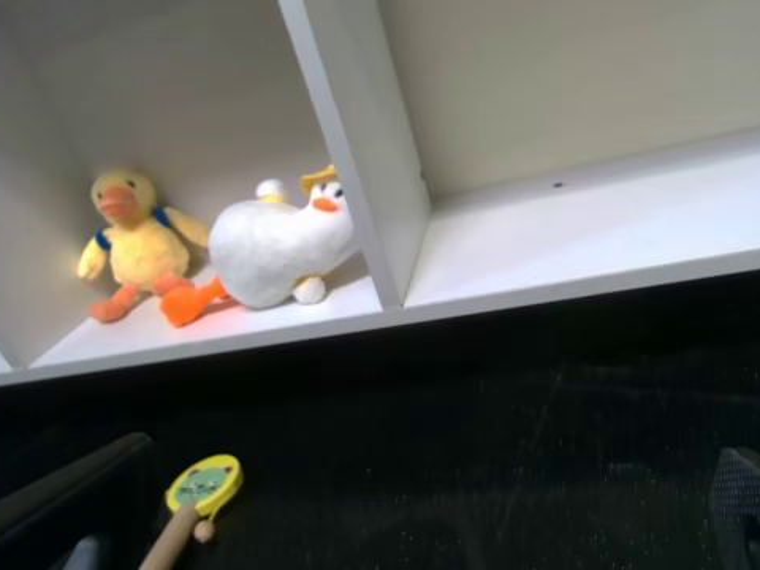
finger-to-yellow duck at pixel x=133, y=238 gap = 0.43 m
